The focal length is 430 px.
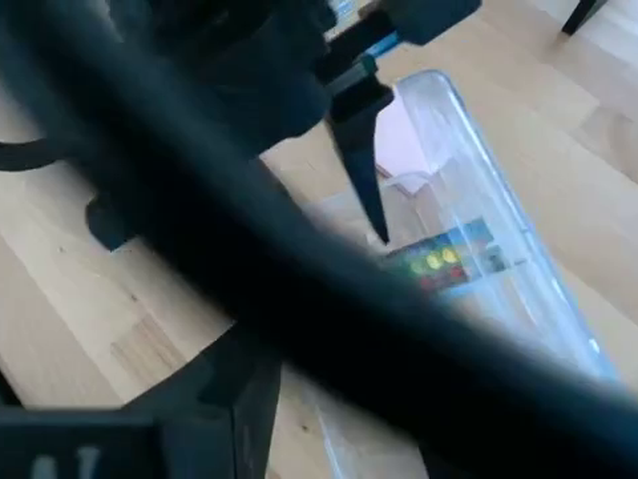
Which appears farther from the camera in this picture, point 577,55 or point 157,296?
point 577,55

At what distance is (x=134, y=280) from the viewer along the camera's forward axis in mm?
304

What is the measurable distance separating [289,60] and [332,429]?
230 mm

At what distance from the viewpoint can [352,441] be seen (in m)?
0.270

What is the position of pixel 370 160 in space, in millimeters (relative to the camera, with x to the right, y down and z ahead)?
(22, -35, 194)

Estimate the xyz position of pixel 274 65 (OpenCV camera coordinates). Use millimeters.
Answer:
(-12, -46, 115)

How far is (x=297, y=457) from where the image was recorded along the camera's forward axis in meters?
0.266

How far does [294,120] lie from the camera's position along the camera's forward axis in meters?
0.124

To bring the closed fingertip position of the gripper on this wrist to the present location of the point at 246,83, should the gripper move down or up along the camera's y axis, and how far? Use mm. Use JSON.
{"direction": "up", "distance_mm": 61}

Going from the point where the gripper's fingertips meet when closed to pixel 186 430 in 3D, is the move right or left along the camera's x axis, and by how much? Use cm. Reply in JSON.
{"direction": "left", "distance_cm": 1.7}

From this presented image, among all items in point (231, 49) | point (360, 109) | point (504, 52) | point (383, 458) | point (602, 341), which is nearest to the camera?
point (231, 49)

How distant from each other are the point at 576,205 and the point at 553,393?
314mm

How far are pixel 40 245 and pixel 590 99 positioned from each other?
0.453 m

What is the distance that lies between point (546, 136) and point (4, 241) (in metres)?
0.428

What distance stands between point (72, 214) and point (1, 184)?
0.068m

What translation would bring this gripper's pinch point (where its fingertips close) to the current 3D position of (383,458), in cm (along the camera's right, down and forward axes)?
(3.4, 11.6, 15.7)

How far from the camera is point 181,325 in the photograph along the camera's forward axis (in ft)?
0.962

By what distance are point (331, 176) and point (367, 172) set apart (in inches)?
5.52

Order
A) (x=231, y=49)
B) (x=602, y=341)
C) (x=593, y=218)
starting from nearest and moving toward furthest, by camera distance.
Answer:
(x=231, y=49) < (x=602, y=341) < (x=593, y=218)

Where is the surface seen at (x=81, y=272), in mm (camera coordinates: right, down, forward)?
(-173, 24, 305)

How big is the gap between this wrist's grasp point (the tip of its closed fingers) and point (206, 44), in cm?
7.7

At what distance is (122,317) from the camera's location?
29.4cm

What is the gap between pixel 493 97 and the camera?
36.4cm

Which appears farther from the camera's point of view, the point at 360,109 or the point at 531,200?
the point at 531,200

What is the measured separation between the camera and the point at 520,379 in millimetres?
65

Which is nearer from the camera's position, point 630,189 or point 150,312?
point 150,312

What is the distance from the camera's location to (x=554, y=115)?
359 mm
